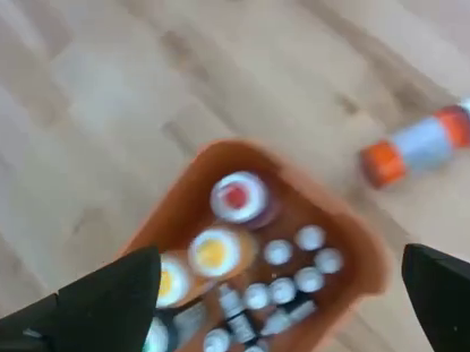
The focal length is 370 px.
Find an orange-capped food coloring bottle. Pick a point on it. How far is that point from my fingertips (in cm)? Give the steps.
Where the fingertips would meet: pixel (292, 265), depth ≈ 10.9 cm
Orange-capped food coloring bottle: pixel (420, 146), depth ≈ 26.2 cm
Forward = object depth - fingertip depth = 26.2 - 10.9 = 15.3 cm
Right of the fingertips ≈ 10.7 cm
Down from the fingertips ≈ -5.8 cm
Total distance = √(forward² + right² + down²) = √(15.3² + 10.7² + (-5.8)²) = 19.6 cm
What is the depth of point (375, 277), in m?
0.225
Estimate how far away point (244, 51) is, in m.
0.323
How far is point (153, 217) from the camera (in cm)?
23.9
